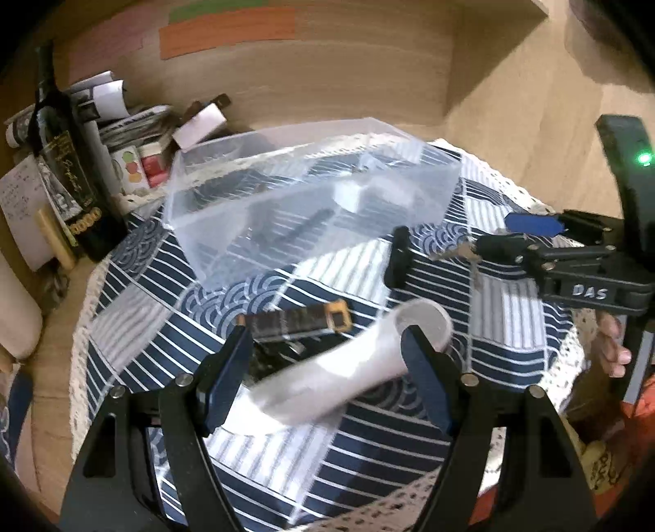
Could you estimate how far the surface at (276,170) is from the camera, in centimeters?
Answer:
Around 32.7cm.
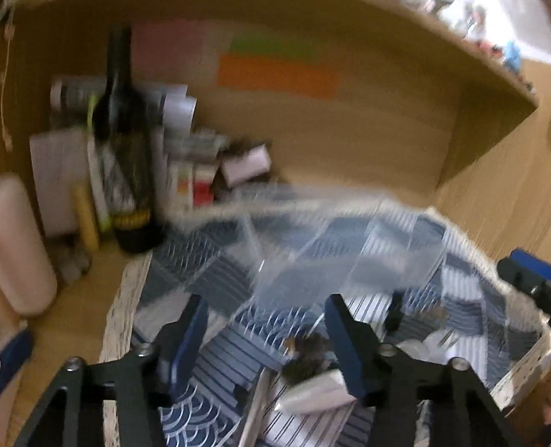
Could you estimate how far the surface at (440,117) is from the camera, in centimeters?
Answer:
Around 45.6cm.
